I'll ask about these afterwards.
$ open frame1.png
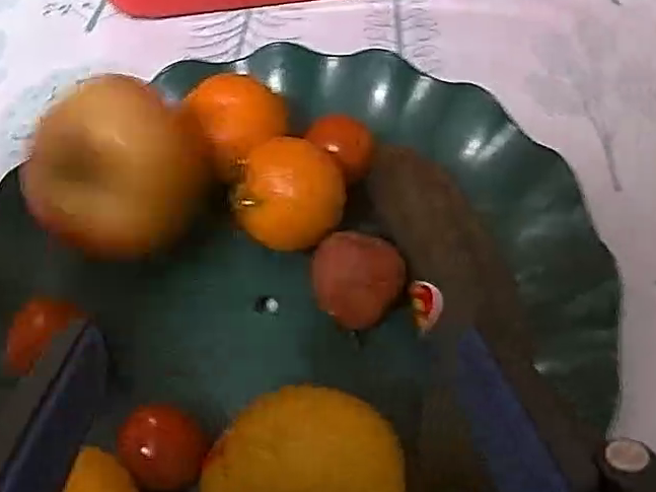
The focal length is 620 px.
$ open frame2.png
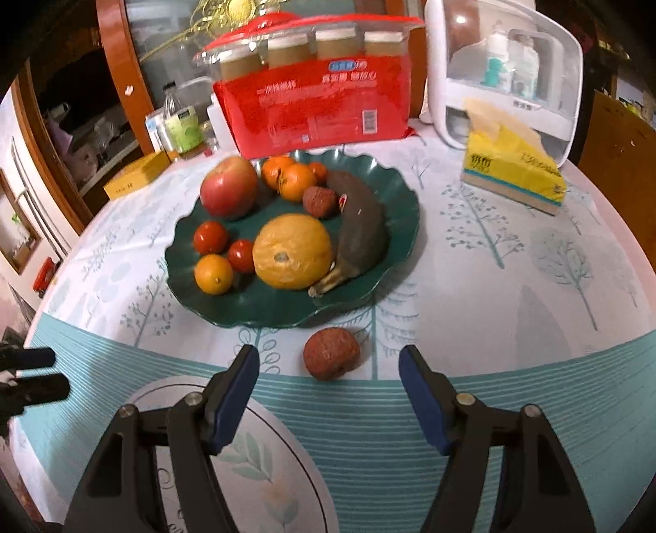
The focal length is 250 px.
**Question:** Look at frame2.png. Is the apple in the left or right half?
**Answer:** Left.

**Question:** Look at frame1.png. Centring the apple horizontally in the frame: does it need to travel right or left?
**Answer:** Right.

